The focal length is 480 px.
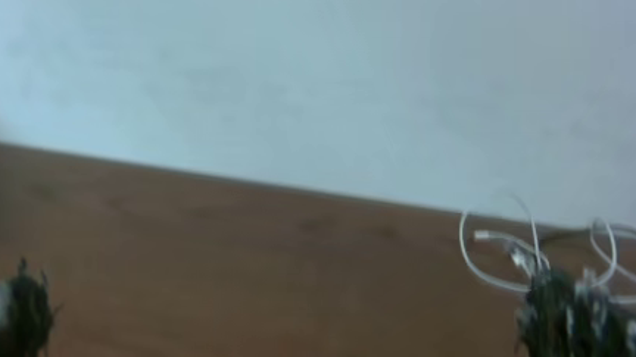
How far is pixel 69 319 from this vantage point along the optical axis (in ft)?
1.295

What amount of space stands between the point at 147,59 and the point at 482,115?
434mm

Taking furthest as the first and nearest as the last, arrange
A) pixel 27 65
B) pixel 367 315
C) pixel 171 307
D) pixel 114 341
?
pixel 27 65 > pixel 367 315 > pixel 171 307 > pixel 114 341

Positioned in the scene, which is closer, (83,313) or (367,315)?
(83,313)

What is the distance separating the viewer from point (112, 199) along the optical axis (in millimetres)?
571

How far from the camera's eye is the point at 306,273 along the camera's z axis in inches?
19.75

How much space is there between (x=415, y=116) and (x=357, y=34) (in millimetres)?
130

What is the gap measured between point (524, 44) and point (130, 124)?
0.514m

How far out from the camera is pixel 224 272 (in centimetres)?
48.3

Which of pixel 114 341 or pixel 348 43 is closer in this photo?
pixel 114 341

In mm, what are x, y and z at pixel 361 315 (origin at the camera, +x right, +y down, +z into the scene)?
(39, 127, 460)

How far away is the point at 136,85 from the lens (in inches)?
24.19

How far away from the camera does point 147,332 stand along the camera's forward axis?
1.301ft

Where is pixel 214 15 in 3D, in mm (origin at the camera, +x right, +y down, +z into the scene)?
(-129, -202, 572)

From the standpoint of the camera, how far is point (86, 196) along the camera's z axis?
56.9 cm

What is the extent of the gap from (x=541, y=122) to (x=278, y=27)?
1.141ft

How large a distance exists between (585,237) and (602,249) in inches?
1.04

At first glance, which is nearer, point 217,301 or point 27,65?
point 217,301

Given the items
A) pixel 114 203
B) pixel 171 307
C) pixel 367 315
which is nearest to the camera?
pixel 171 307

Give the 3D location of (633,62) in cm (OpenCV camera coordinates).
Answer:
(36.8, -13.7, 58.5)

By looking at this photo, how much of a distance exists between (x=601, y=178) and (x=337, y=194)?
339mm

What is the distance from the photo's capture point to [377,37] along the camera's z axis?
0.579 metres

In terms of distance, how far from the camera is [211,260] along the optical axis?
496mm
